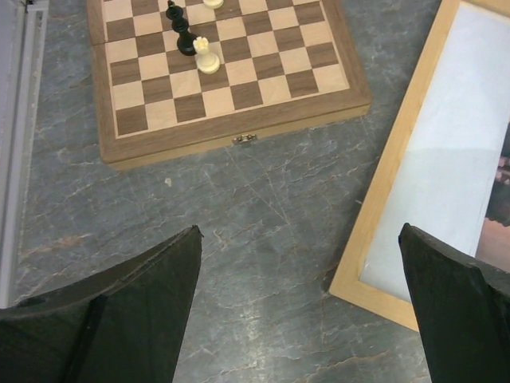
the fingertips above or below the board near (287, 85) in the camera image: below
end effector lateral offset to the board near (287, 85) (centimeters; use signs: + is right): -1.7
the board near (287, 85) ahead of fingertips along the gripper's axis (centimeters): 24.6
